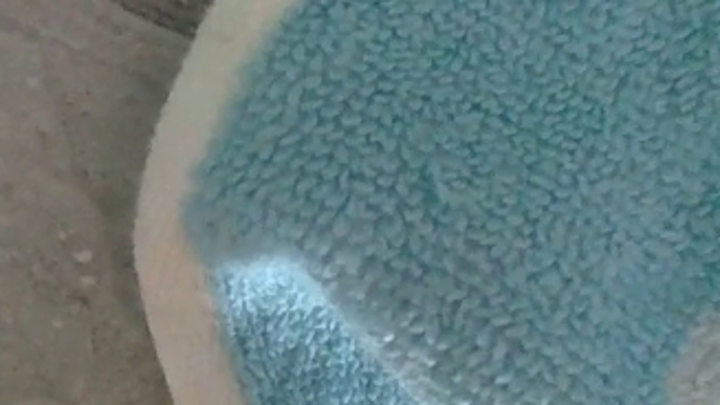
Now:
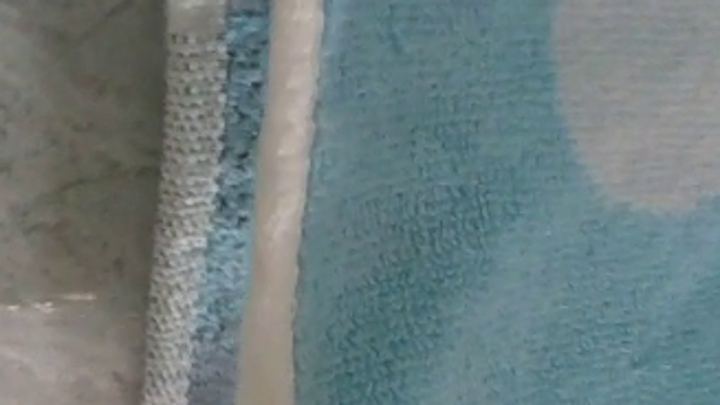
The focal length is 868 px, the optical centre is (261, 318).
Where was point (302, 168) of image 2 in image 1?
out of view
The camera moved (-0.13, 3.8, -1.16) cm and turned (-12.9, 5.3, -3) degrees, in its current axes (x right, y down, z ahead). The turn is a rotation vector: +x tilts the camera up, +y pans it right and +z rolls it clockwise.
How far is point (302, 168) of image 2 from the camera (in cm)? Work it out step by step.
Same point in image 1: out of view, so can't triangulate
Depth ≈ 11.2 cm
